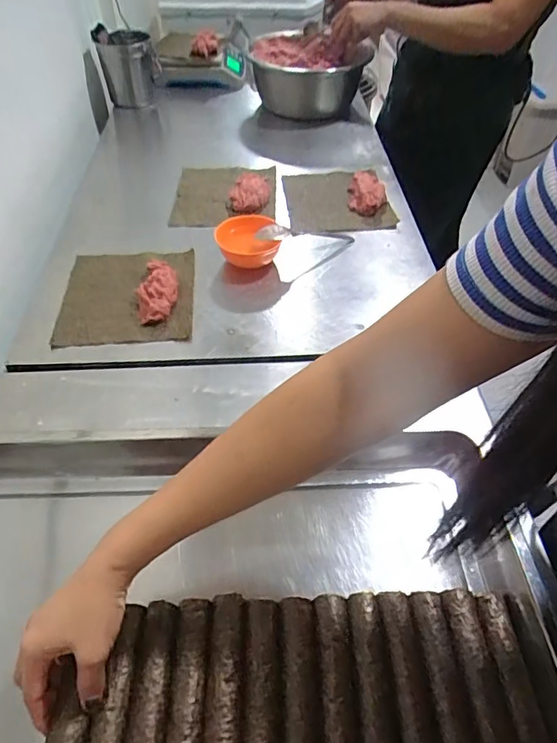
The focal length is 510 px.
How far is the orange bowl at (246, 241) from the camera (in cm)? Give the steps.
Edge pixels: (215, 242), (282, 242)
Physical size ≈ 10.4 cm
Size in the image = 282 − 215 = 67 px
Distance = focal length × physical size / size in the image = 510 × 10.4 / 67 = 79.2 cm
